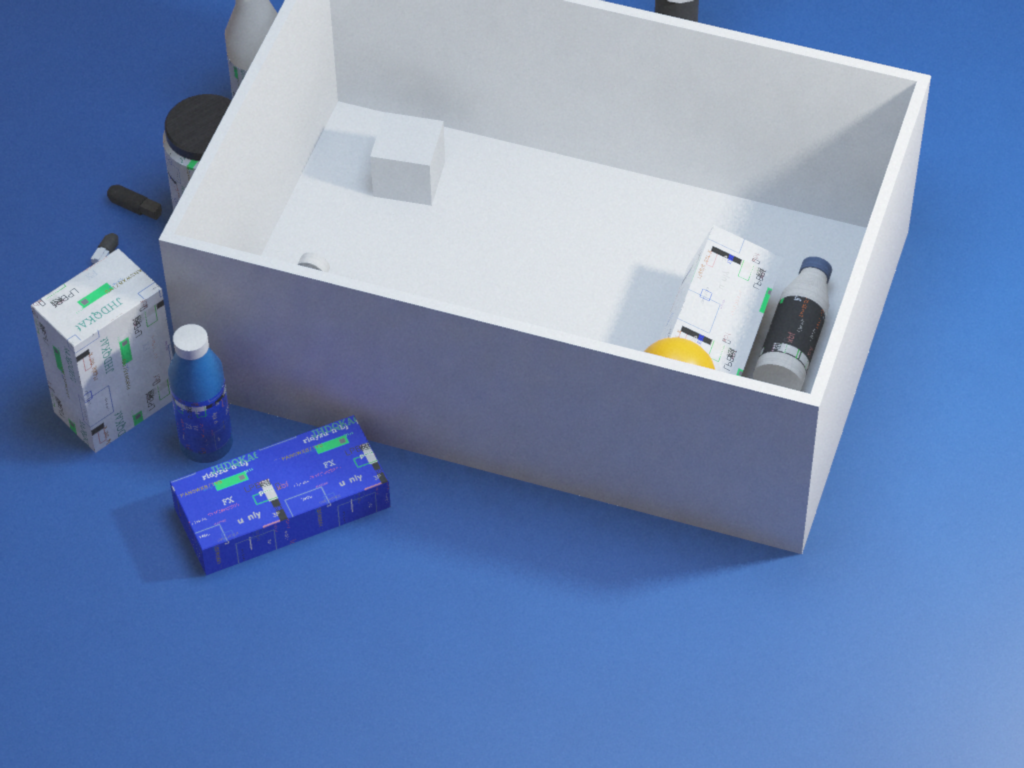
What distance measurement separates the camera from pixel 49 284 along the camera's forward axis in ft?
9.460

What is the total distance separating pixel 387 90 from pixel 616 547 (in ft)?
1.885

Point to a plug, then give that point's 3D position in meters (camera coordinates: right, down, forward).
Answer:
[105, 247], at (-0.394, -0.132, 2.893)

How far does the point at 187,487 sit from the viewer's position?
8.803ft

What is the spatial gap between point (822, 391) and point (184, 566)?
60.1 centimetres

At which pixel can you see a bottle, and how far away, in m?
(795, 327), 2.778 m

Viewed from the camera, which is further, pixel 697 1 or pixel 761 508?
pixel 697 1

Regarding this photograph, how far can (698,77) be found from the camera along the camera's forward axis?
2.825 m

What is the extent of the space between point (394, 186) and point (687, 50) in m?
0.329

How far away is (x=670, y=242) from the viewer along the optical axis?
2904 millimetres

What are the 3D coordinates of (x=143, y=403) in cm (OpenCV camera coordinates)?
(-34.1, 1.8, 276.4)

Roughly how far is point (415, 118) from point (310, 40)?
0.430 feet

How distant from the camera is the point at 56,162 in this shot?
298.0 centimetres

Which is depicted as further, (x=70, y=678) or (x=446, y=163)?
(x=446, y=163)

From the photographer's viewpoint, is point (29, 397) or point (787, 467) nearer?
point (787, 467)

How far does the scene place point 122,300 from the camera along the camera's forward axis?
8.739 feet

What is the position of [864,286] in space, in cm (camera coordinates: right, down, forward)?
(31.1, -8.6, 262.8)

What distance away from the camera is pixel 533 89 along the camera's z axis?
2913mm

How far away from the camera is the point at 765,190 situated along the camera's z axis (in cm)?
291.8
